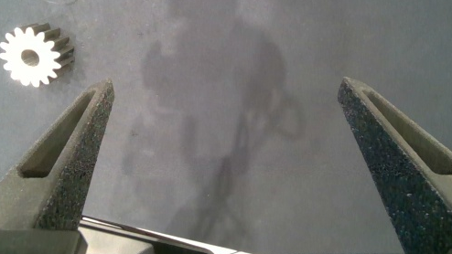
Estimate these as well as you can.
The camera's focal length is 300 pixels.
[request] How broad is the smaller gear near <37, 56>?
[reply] I'd say 5.7 cm.
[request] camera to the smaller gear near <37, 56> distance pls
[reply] Approximately 25.7 cm.
